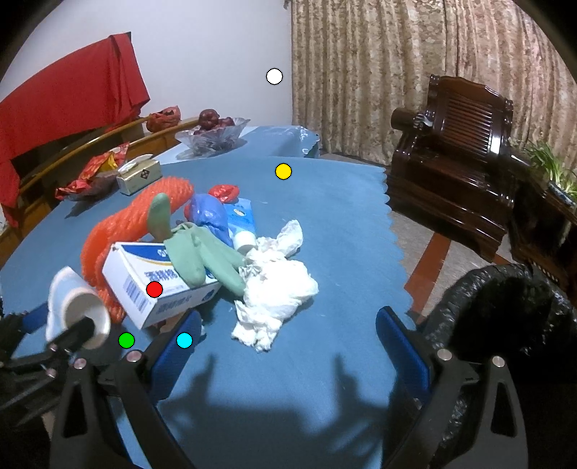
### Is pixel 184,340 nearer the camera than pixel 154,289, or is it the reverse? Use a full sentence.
From the camera's viewpoint, the closer of pixel 184,340 and pixel 154,289 is pixel 184,340.

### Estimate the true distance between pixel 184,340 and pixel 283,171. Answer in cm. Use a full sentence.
The distance separating pixel 184,340 and pixel 283,171 is roughly 41.0 cm.

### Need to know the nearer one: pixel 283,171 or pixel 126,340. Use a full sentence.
Looking at pixel 283,171 and pixel 126,340, what sits nearer the lens is pixel 126,340.

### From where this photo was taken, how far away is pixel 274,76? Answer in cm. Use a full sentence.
The range from the camera to pixel 274,76 is 187.9 cm.

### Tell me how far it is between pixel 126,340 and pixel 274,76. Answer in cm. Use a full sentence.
distance from pixel 126,340 to pixel 274,76 is roughly 257.6 cm

